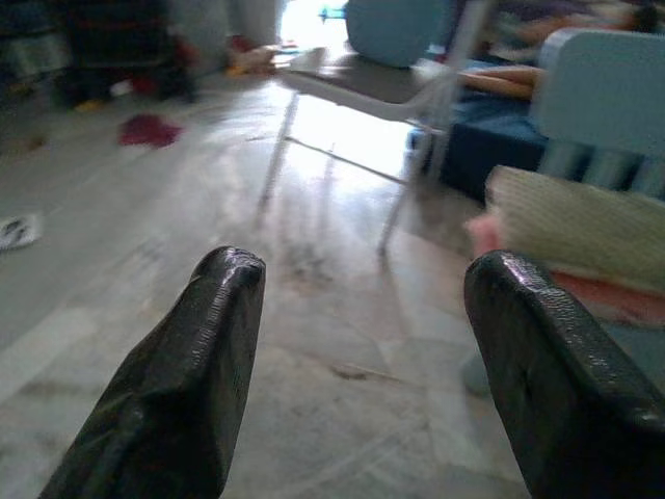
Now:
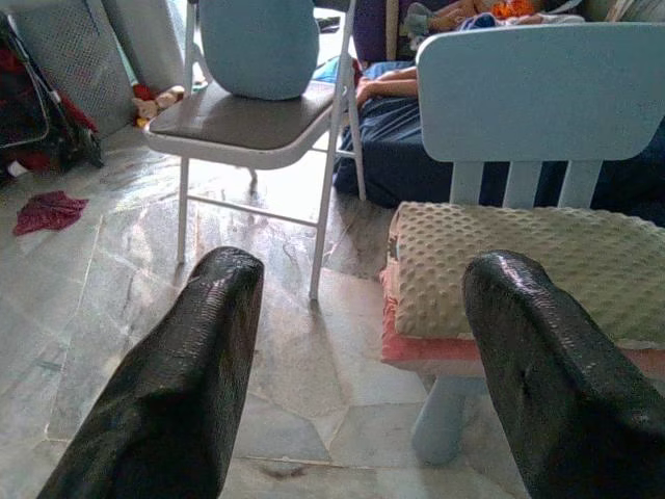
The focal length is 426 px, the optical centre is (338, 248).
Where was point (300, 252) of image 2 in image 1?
[373, 208]
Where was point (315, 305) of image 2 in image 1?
[384, 252]
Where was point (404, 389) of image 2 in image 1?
[456, 333]
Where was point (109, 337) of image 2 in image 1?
[201, 243]
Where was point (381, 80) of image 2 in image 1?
[472, 74]
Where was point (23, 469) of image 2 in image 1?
[130, 327]
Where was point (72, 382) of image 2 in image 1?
[168, 270]
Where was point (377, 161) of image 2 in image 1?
[459, 142]
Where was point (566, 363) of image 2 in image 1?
on the gripper
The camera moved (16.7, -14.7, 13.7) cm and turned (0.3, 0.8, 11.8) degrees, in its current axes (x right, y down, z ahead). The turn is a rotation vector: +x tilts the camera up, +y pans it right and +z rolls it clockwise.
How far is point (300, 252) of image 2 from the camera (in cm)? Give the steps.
Same point in image 1: (373, 208)
Lens distortion: small
Without the rotation = (373, 208) rotated by (-0.3, -0.8, -11.8) degrees = (358, 205)
Shift in x = 358 − 300 = 58 px
Pixels from centre = 358 − 338 = 20 px
Depth = (focal length × move right − pixels from centre × move ahead) ÷ shift = (426 × 16.7 − 20 × 13.7) ÷ 58 = (7114.2 − 274) ÷ 58 = 6840.2 ÷ 58 = 117.9 cm
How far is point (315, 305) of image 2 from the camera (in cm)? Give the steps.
Same point in image 1: (384, 252)
Lens distortion: small
Without the rotation = (384, 252) rotated by (-0.3, -0.8, -11.8) degrees = (378, 245)
Shift in x = 378 − 315 = 63 px
Pixels from centre = 378 − 338 = 40 px
Depth = (focal length × move right − pixels from centre × move ahead) ÷ shift = (426 × 16.7 − 40 × 13.7) ÷ 63 = (7114.2 − 548) ÷ 63 = 6566.2 ÷ 63 = 104.2 cm
